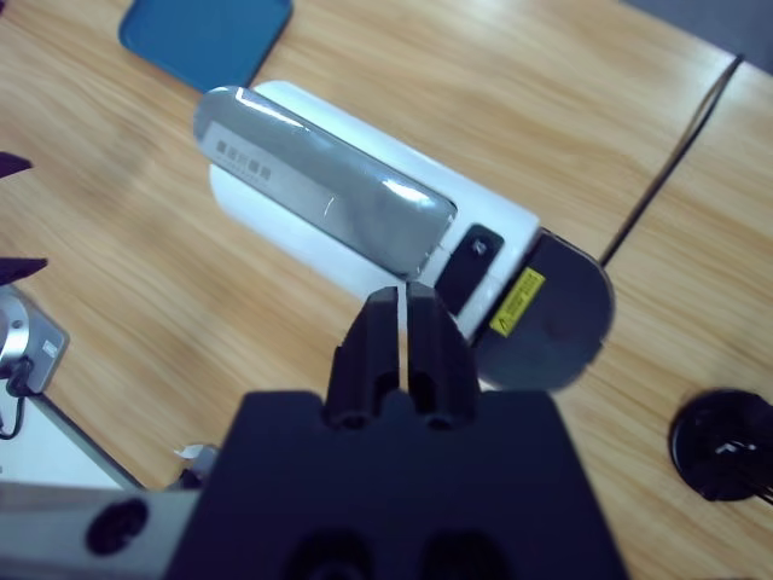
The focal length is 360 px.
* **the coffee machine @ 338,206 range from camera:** 20 centimeters.
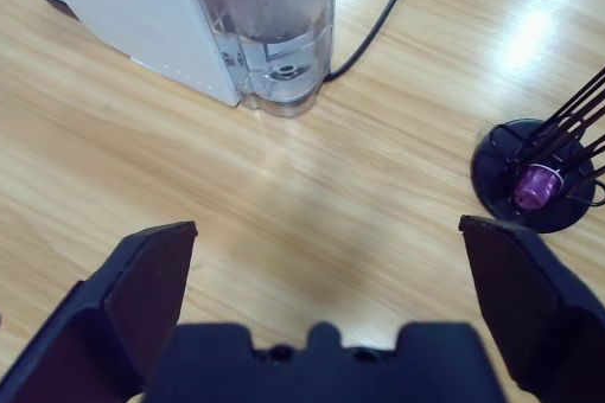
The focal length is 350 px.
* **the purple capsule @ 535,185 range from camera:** 28 centimeters.
